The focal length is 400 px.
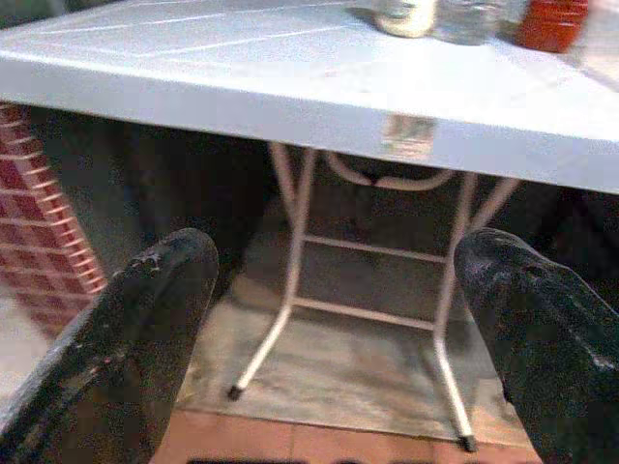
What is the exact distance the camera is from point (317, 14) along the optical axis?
458mm

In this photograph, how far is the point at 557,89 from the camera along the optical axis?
1.013 ft

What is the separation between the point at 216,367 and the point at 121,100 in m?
0.690

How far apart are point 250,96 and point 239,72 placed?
37 mm

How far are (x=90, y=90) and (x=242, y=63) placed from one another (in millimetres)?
121

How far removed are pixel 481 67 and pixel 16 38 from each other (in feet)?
1.336

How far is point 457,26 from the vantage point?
0.383 m

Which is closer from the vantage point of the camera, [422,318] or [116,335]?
[116,335]

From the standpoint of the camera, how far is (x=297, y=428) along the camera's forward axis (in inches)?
31.29

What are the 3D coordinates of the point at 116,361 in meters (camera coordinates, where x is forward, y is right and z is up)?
(0.058, -0.029, -0.019)

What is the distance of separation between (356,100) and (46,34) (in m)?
0.300

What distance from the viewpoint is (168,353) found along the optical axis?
7.2 cm

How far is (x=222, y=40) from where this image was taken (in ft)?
1.207

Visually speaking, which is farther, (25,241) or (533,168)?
(25,241)

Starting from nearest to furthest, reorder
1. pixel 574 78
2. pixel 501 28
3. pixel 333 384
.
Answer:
1. pixel 574 78
2. pixel 501 28
3. pixel 333 384

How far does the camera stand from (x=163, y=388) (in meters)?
0.071

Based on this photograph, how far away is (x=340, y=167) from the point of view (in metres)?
0.721

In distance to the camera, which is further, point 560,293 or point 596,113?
point 596,113

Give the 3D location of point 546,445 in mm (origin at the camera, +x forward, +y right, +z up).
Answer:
(69, 42, -38)

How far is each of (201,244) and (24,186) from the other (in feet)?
1.497

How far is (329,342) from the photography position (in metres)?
0.906

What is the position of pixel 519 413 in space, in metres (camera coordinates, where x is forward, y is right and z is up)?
(0.076, 0.041, -0.036)

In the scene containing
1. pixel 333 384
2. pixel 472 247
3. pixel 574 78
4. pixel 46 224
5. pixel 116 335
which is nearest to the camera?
pixel 116 335
